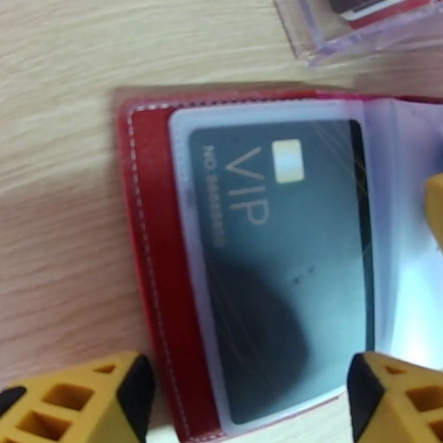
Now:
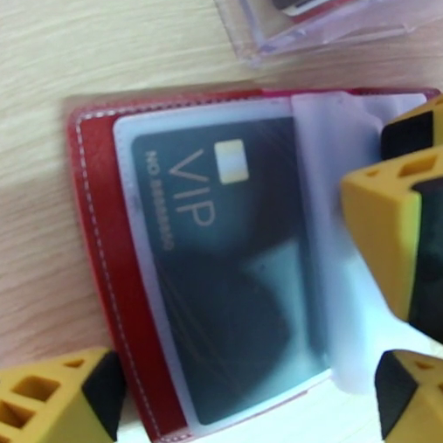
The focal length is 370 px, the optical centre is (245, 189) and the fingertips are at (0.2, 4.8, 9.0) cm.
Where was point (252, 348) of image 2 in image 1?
[298, 349]
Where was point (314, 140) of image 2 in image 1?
[382, 143]
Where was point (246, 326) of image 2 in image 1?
[294, 326]
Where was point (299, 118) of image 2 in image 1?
[360, 121]
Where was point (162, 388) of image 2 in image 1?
[198, 386]
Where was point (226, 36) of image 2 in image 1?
[285, 36]
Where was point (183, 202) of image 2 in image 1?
[238, 199]
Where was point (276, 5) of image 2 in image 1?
[334, 9]
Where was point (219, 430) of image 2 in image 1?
[252, 430]
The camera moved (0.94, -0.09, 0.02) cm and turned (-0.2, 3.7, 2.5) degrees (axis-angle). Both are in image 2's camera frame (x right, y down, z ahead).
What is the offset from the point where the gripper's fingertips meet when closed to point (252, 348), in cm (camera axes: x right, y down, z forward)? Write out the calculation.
In image 1: (298, 349)
Lens distortion: too large to triangulate
Estimated depth ≈ 10.3 cm
Right of the camera ≈ 0.2 cm
Down from the camera ≈ 4.7 cm
From the fingertips = (right, down, depth) - fingertips = (0.2, 4.7, 10.3) - (0.2, 4.8, 9.0) = (0.0, -0.1, 1.3) cm
Between the fingers? maybe
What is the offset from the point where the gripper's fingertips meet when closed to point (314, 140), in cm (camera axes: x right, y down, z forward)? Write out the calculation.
In image 1: (382, 143)
Lens distortion: too large to triangulate
Estimated depth ≈ 11.1 cm
Right of the camera = (x - centre x) * depth / focal length = (314 - 245) * 11.1 / 370 = 2.1 cm
Down from the camera = (y - centre y) * depth / focal length = (140 - 189) * 11.1 / 370 = -1.5 cm
From the fingertips = (right, down, depth) - fingertips = (2.1, -1.5, 11.1) - (0.2, 4.8, 9.0) = (1.9, -6.3, 2.1) cm
Between the fingers? no
